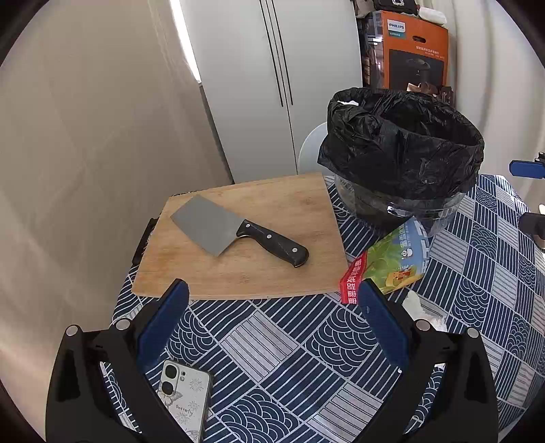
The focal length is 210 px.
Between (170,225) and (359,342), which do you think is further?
(170,225)

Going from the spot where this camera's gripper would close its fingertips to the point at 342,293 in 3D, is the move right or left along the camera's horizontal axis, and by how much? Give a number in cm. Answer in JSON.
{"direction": "right", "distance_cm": 8.8}

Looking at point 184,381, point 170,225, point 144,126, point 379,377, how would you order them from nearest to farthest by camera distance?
point 379,377 < point 184,381 < point 170,225 < point 144,126

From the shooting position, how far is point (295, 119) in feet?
4.042

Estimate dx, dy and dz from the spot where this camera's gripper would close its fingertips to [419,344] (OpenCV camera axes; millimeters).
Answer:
(55, 11, -77)

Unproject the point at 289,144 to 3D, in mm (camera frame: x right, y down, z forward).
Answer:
(123, -529, 1373)

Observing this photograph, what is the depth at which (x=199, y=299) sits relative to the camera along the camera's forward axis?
0.285 m

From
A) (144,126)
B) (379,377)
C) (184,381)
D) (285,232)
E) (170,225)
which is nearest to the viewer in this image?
(379,377)

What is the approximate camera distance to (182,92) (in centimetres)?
87.0

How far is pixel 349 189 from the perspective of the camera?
286 mm

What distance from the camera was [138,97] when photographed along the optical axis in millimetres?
559

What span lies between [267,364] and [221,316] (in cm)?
9.1

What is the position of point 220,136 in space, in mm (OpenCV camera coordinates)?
(-356, -590, 1336)

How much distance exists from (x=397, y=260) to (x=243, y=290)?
198 mm

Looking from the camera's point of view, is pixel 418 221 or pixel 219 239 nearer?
pixel 418 221

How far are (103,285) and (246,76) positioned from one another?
1.244 m

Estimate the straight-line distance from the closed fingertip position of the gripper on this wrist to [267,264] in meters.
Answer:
0.162

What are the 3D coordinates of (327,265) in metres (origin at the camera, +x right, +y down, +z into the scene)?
(0.075, 0.058, 0.271)

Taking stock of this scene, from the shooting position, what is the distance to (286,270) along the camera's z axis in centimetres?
27.8

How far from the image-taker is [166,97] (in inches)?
28.87

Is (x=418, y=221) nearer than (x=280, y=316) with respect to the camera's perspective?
Yes

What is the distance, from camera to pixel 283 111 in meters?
1.196

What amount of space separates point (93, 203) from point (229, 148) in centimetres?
111.6

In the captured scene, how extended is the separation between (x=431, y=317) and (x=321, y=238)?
0.197m

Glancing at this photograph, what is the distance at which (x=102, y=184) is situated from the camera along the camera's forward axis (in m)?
0.447

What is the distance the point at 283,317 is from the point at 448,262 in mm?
270

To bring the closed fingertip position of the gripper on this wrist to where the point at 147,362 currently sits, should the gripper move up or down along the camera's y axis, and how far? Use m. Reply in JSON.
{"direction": "down", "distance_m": 0.020}
